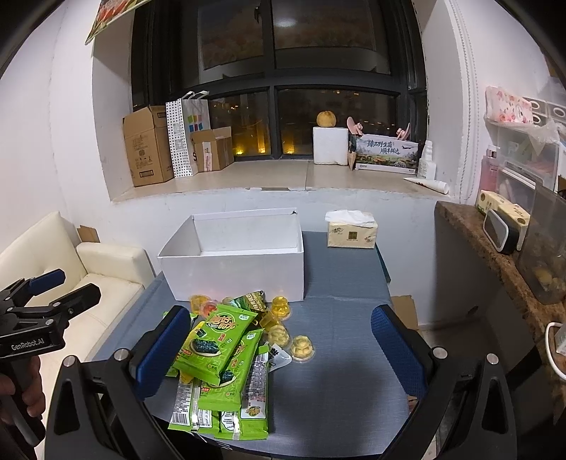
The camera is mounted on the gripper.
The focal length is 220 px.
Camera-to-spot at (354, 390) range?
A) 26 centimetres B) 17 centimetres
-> A
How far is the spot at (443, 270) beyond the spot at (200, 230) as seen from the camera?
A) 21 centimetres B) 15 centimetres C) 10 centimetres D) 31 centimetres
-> B
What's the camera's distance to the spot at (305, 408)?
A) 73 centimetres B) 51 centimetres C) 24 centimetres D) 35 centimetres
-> C
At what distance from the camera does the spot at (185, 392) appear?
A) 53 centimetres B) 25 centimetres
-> B
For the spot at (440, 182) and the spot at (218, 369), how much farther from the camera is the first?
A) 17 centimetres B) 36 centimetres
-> B
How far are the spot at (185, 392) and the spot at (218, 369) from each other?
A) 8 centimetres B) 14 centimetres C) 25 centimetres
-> A
